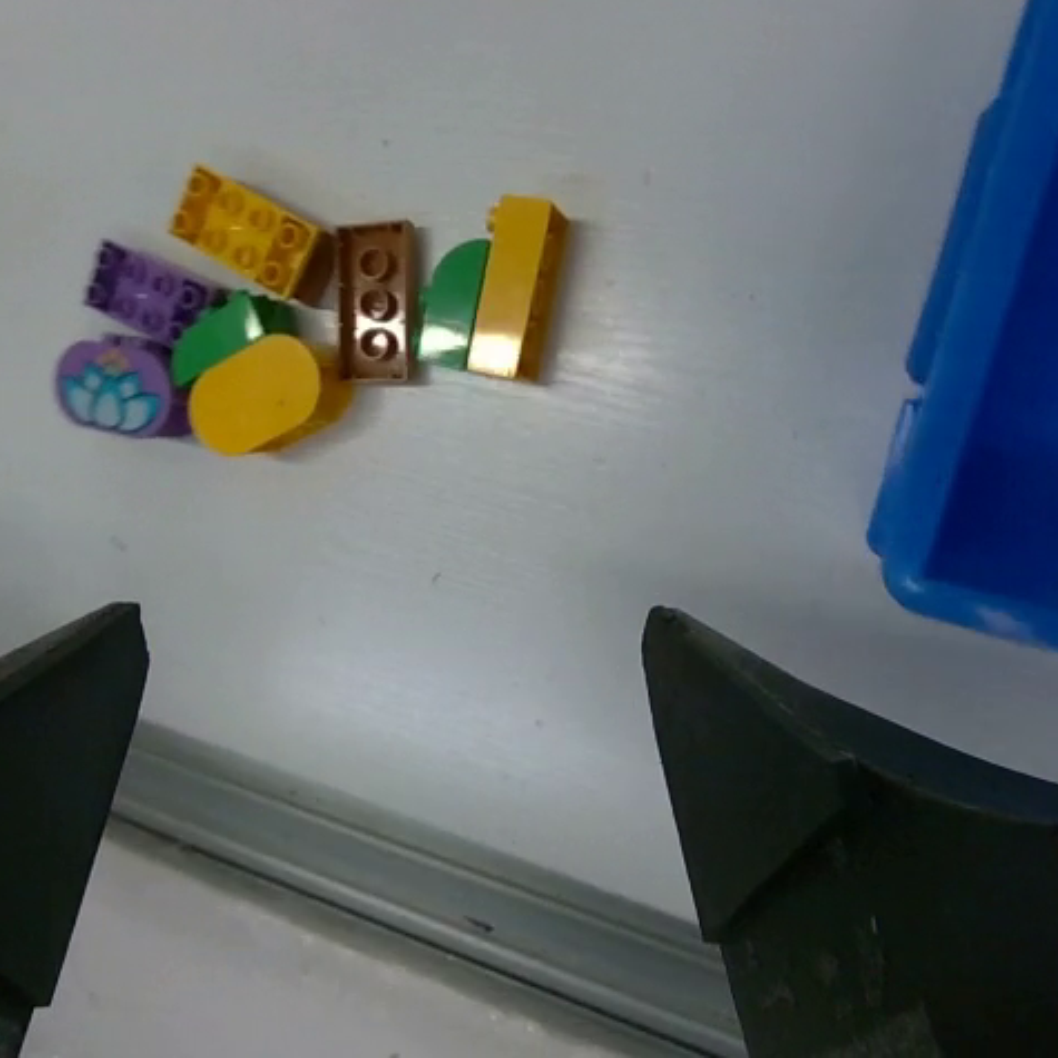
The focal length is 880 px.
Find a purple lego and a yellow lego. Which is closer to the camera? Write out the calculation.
Purple lego: pixel (150, 295), depth ≈ 38.2 cm
Yellow lego: pixel (526, 223), depth ≈ 31.2 cm
Comparison: 31.2 < 38.2
Closer: yellow lego
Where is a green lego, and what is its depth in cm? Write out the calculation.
Pixel: (453, 295)
Endpoints: (436, 365), (461, 243)
Apparent span = √((461 - 436)² + (365 - 243)²) = 125 px
Real span ≈ 4.7 cm
Depth = focal length × real span / apparent span = 880 × 4.7 / 125 = 33.1 cm
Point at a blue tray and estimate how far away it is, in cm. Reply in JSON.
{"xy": [992, 535], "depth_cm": 29.3}
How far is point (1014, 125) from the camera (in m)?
0.214
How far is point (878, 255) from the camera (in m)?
0.298
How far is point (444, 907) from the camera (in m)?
0.390
